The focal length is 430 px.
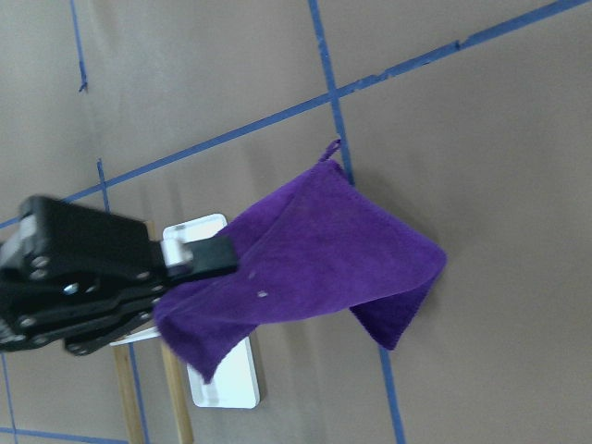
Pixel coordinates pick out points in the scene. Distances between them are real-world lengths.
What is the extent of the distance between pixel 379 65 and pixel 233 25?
200 mm

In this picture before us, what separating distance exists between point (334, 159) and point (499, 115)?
163 millimetres

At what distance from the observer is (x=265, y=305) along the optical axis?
289mm

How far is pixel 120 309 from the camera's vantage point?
0.808ft

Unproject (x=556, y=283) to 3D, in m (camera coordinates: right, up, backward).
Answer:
(0.219, -0.053, -0.361)

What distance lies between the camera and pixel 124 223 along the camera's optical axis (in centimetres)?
23.3

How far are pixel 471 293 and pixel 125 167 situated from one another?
502mm

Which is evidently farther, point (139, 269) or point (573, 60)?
point (573, 60)

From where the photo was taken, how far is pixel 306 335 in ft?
1.615

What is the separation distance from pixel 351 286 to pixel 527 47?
9.95 inches

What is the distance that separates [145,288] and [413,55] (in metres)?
0.326

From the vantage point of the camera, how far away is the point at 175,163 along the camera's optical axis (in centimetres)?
58.3

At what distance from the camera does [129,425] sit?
0.457m

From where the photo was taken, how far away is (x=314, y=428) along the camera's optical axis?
0.494 metres

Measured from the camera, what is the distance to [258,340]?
52.9cm

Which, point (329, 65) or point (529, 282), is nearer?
point (529, 282)

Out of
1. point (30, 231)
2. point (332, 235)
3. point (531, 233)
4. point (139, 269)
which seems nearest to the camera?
point (30, 231)

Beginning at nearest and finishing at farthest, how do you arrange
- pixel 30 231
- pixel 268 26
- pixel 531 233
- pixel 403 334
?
pixel 30 231, pixel 531 233, pixel 403 334, pixel 268 26

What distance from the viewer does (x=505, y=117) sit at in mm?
373

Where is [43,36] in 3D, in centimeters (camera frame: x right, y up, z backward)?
(-43.2, 31.3, -72.4)

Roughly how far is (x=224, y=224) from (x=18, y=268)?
339 millimetres

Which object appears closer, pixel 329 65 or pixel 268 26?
pixel 329 65

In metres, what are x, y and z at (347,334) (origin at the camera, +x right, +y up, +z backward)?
(0.055, -0.124, -0.465)
